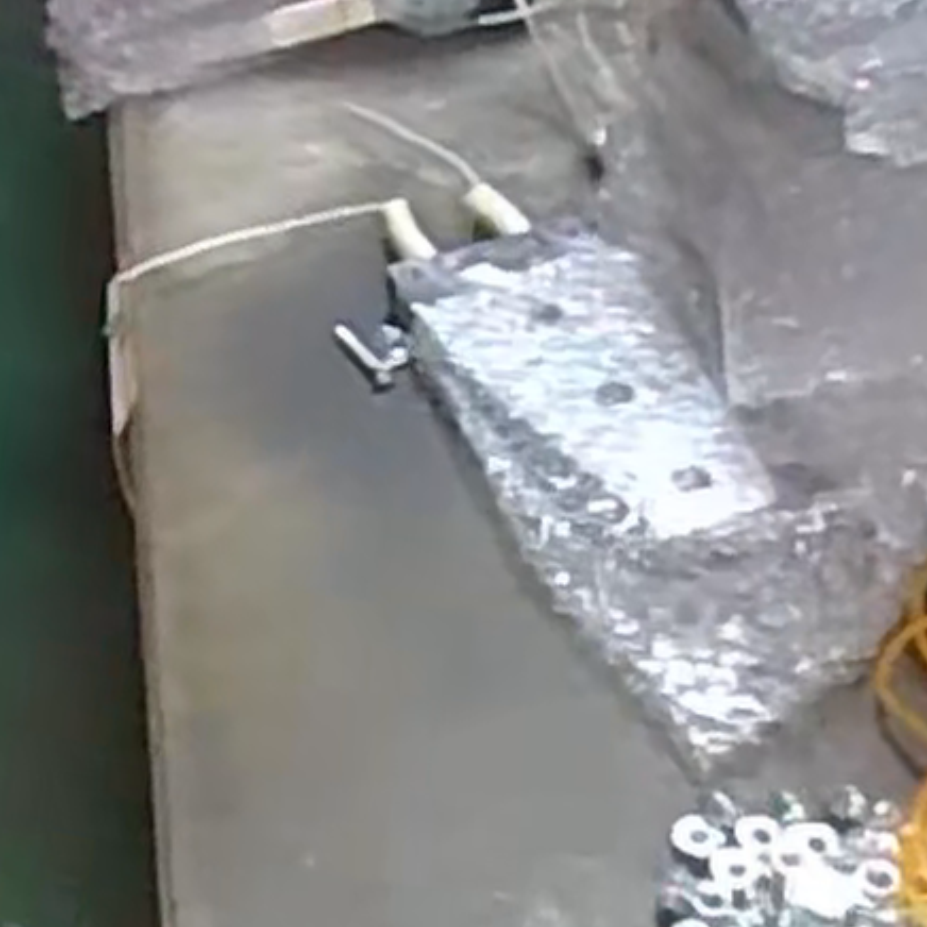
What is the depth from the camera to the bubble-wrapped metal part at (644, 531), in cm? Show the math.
Edges: (438, 254), (829, 690)
Actual span across the line of sight ≈ 13.4 cm
Apparent span = sqrt((829 - 438)^2 + (690 - 254)^2) = 586 px
Focal length ≈ 1690 px
Distance from the camera = focal length * actual span / apparent span = 1690 * 13.4 / 586 = 38.6 cm
